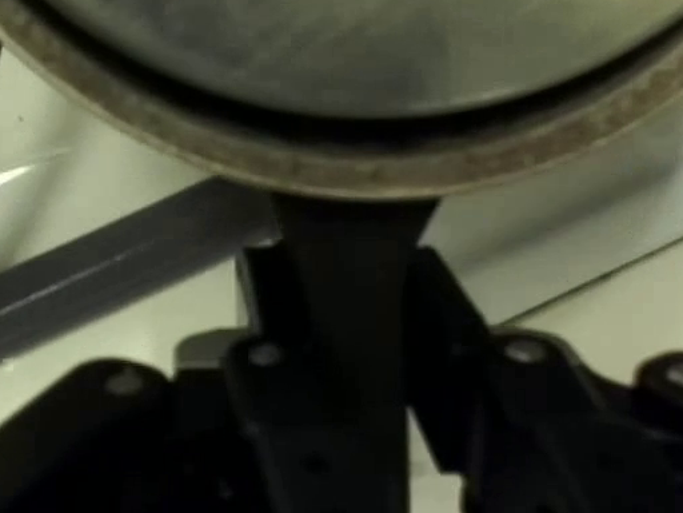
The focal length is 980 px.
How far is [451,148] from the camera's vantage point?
136 millimetres

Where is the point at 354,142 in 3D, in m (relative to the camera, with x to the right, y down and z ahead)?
(0.001, -0.016, 0.134)

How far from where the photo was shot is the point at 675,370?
13.1cm

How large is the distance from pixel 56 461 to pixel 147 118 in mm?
48

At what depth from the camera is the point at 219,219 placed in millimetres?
241

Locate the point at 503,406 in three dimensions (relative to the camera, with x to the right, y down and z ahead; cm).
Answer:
(1.8, 1.8, 12.2)

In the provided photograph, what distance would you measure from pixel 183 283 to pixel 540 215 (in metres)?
0.093

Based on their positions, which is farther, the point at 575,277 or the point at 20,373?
the point at 575,277

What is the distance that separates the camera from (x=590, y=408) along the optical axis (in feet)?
0.396

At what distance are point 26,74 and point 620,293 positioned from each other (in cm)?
16.3

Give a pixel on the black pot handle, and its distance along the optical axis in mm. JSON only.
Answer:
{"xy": [354, 230], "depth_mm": 145}

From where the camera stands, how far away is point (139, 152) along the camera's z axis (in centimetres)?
24.7

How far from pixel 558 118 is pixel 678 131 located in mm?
142

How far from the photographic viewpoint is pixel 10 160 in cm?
24.0

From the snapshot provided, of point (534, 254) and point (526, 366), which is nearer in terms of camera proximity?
point (526, 366)

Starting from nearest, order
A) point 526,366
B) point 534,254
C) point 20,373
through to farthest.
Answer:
point 526,366
point 20,373
point 534,254

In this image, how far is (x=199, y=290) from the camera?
0.243 m

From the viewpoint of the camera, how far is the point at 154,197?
24.8 cm
